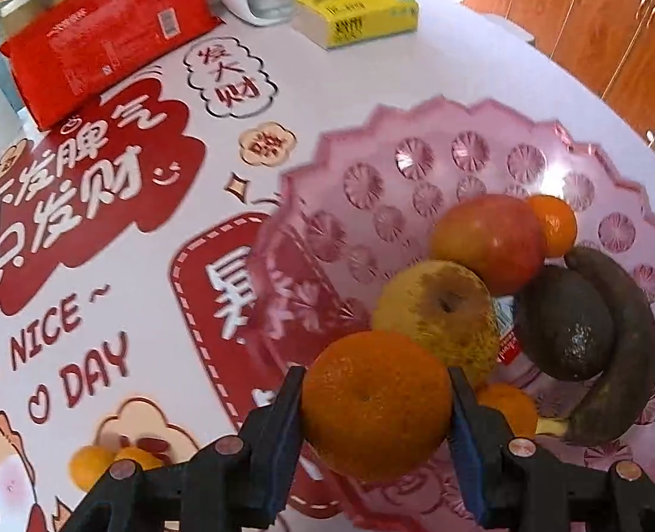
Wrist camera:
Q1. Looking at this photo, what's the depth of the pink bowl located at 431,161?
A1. 23.7 centimeters

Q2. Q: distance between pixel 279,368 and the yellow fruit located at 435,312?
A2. 7.3 centimeters

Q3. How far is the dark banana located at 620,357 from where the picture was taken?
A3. 14.9 centimeters

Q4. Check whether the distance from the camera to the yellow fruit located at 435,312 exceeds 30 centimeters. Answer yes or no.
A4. no

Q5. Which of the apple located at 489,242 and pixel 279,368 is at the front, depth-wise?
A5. pixel 279,368

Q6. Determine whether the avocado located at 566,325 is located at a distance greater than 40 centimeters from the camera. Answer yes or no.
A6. no

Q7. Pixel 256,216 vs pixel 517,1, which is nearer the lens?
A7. pixel 256,216

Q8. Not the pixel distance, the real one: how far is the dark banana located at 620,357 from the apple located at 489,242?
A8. 10.0 centimeters

